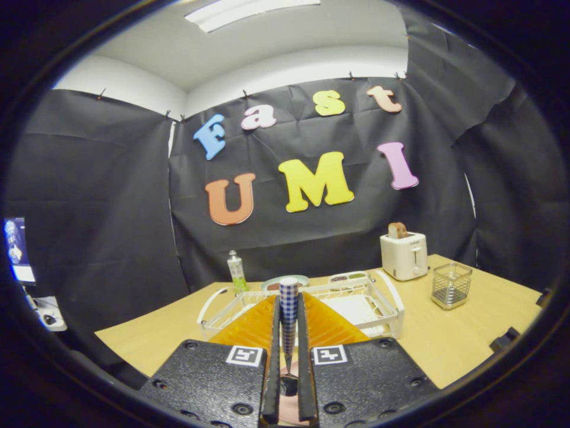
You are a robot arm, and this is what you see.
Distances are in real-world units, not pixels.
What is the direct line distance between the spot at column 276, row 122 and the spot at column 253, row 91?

Around 44.3 centimeters, point to point.

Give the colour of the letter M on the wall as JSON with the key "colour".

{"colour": "yellow"}

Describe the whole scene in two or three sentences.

A gripper with black and orange fingers points towards a light wooden table, holding a checkered object between its fingers. On the table are a white rack or tray, a bottle, a toaster with bread in it and a wire mesh container. Behind it, black sheeting covers the walls, with colourful letters spelling "Fast UMI".

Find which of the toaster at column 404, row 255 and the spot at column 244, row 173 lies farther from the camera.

I'd go with the spot at column 244, row 173.

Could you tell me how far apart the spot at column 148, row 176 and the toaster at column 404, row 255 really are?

About 134.6 centimeters.

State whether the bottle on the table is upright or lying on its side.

Upright

